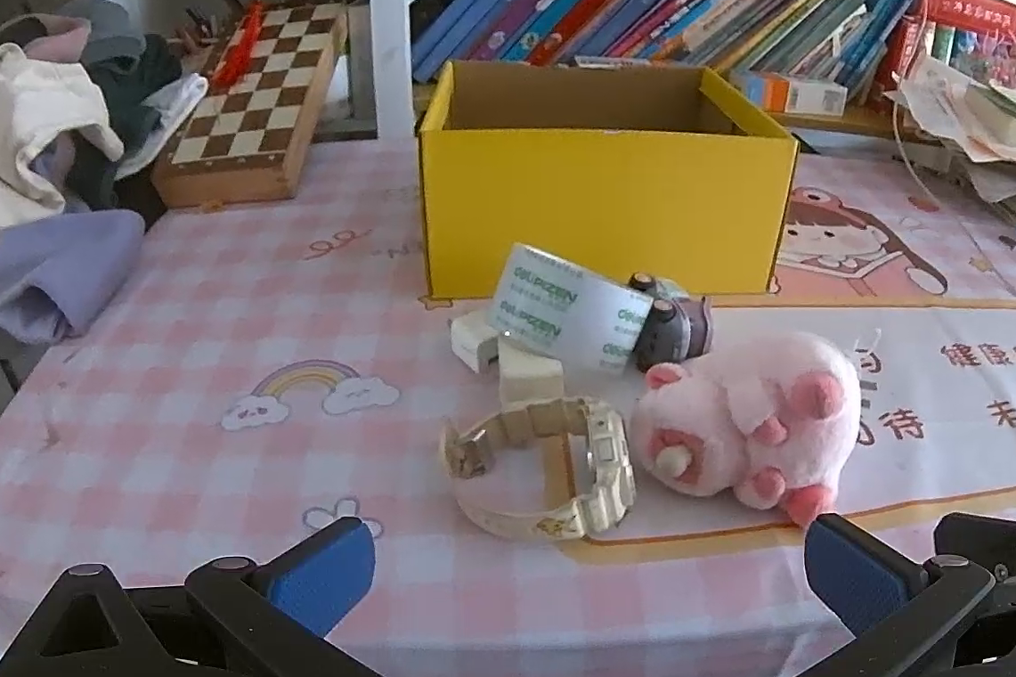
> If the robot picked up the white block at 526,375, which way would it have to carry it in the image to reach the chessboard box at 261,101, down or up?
Up
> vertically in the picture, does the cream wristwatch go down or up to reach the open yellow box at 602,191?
Up
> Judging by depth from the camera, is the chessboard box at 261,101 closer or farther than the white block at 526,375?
Farther
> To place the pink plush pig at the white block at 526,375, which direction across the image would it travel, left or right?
Left
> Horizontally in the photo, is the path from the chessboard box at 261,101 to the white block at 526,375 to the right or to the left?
Right
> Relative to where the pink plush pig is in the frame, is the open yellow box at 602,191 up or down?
Up
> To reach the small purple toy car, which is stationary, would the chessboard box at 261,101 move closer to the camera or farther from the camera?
Closer
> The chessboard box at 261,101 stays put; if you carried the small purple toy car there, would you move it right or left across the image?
Left
